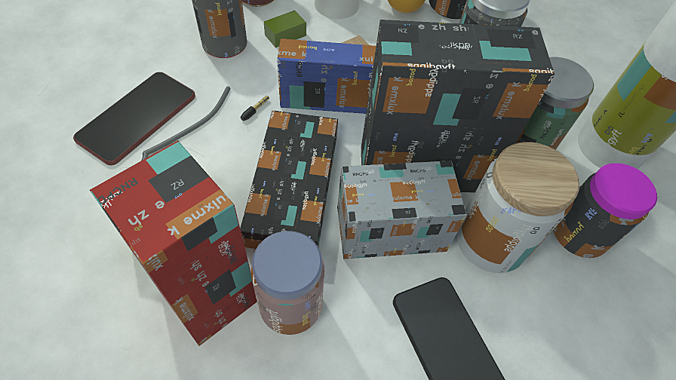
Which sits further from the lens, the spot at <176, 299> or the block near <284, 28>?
The block near <284, 28>.

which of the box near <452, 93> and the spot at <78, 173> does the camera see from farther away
The spot at <78, 173>.

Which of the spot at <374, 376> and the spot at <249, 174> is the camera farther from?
The spot at <249, 174>.

